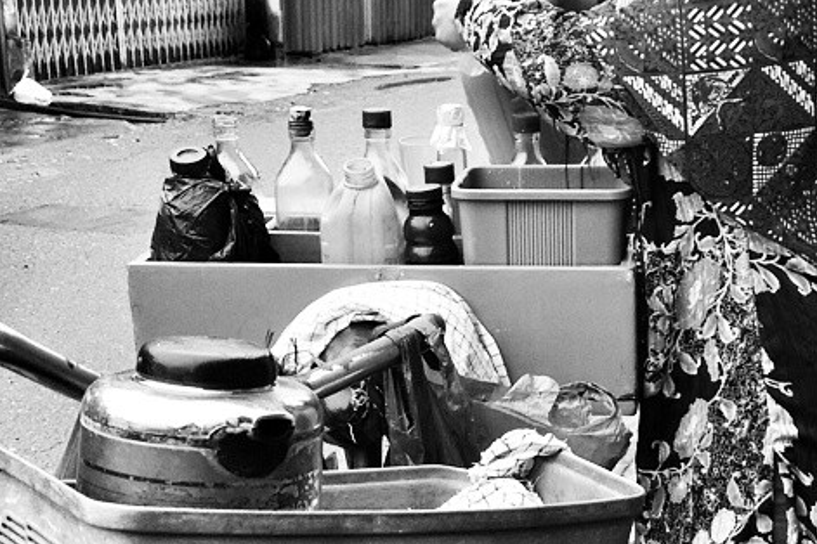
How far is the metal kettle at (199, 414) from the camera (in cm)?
110.9
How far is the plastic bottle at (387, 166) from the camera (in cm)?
236.3
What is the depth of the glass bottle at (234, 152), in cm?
242.8
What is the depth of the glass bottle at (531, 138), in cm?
226.8
